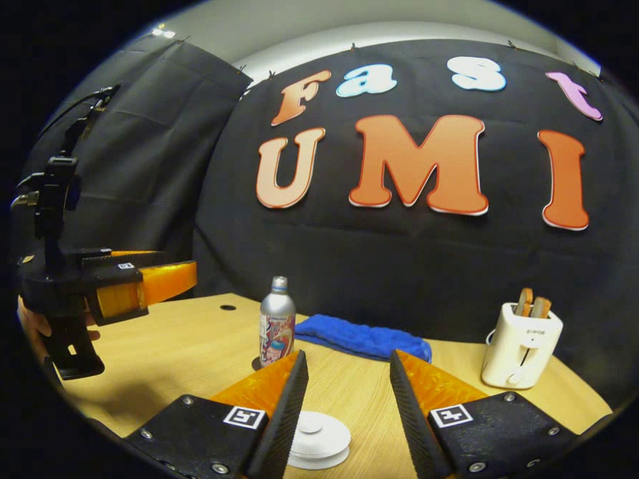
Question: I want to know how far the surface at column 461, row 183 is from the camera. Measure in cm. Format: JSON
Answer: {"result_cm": 46.8}

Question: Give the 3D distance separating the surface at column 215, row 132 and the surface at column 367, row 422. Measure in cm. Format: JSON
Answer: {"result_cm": 142.0}

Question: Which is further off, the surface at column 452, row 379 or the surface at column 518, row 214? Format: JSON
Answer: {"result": "surface at column 518, row 214"}

